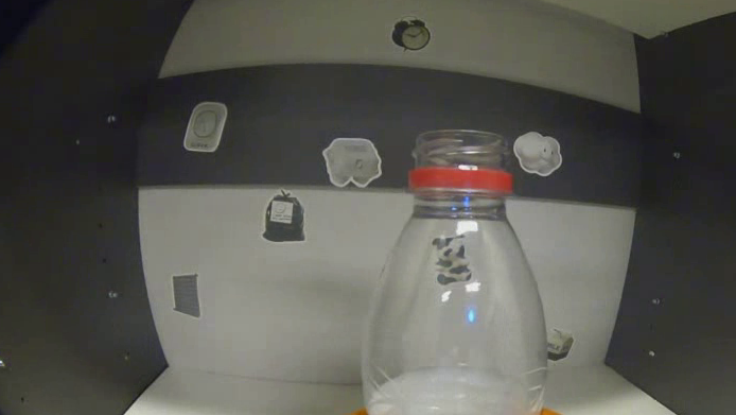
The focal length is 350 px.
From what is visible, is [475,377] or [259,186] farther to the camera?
[259,186]

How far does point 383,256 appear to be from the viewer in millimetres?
280

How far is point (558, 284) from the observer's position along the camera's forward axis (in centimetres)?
28.3

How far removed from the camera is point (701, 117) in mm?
168

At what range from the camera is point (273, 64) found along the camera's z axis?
259 mm

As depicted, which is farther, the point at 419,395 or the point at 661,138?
the point at 661,138

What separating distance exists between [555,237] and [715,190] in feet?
0.518

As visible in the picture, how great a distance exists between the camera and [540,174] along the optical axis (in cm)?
26.6

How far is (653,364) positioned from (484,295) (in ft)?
0.922

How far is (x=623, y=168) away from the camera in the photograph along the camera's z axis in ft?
0.859

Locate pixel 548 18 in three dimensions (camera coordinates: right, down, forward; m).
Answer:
(0.155, -0.215, 0.245)

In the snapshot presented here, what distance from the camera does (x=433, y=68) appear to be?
0.258 metres

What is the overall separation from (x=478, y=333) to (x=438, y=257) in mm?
26

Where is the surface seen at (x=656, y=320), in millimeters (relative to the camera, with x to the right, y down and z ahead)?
(255, 112, 206)

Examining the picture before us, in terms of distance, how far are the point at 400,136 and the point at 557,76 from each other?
0.521ft

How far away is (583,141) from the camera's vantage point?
26.0 cm

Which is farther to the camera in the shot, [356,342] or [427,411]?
[356,342]

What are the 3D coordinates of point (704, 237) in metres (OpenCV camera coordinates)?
(0.258, 0.018, 0.166)

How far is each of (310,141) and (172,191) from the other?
0.139m

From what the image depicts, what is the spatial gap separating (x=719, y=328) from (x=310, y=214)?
0.347m

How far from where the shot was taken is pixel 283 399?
0.853 ft
